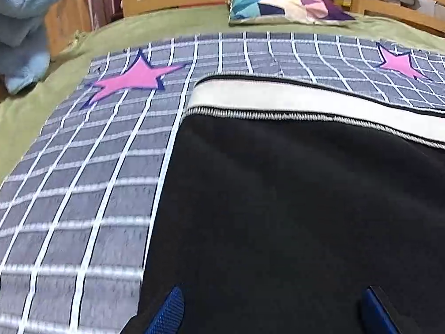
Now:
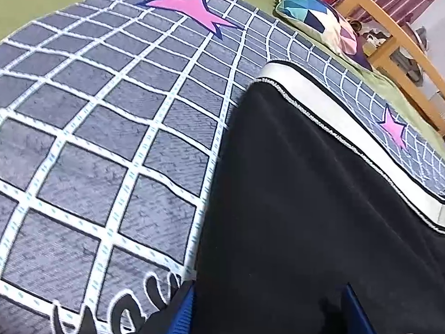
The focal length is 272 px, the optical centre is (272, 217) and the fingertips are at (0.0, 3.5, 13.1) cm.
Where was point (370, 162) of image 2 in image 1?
[350, 120]
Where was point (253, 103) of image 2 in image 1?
[179, 145]
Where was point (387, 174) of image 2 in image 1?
[381, 123]
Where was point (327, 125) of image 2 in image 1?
[276, 112]
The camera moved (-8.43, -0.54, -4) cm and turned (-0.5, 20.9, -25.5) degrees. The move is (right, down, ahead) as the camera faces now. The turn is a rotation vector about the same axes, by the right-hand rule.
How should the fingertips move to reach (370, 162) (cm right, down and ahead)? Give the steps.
Match in image 1: (350, 120)
Lens distortion: large, but it mostly cancels out here
With the camera's turn undone = (350, 120) rotated by (0.5, -20.9, 25.5) degrees = (284, 143)
Parallax in x = 284 - 370 = -86 px
Pixels from centre = 284 - 272 = 12 px
Depth = (focal length * move right - pixels from centre * move ahead) / parallax = (272 * (-8.43) - 12 * (-4)) / (-86) = (-2292.96 - (-48)) / (-86) = -2244.96 / (-86) = 26.1 cm
Right of the camera ~ 10.0 cm
Down from the camera ~ -5.6 cm
From the fingertips = (right, down, depth) - fingertips = (10.0, -5.6, 26.1) - (0.0, 3.5, 13.1) = (10.0, -9.1, 13.0) cm
Between the fingers? no
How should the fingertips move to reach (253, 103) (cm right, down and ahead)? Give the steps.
Match in image 1: (179, 145)
Lens distortion: small
With the camera's turn undone = (179, 145) rotated by (0.5, -20.9, 25.5) degrees = (103, 64)
Parallax in x = 103 - 253 = -150 px
Pixels from centre = 103 - 272 = -169 px
Depth = (focal length * move right - pixels from centre * move ahead) / parallax = (272 * (-8.43) - (-169) * (-4)) / (-150) = (-2292.96 - 676) / (-150) = -2968.96 / (-150) = 19.8 cm
Right of the camera ~ -1.4 cm
Down from the camera ~ -8.9 cm
From the fingertips = (right, down, depth) - fingertips = (-1.4, -8.9, 19.8) - (0.0, 3.5, 13.1) = (-1.4, -12.4, 6.7) cm
Between the fingers? no
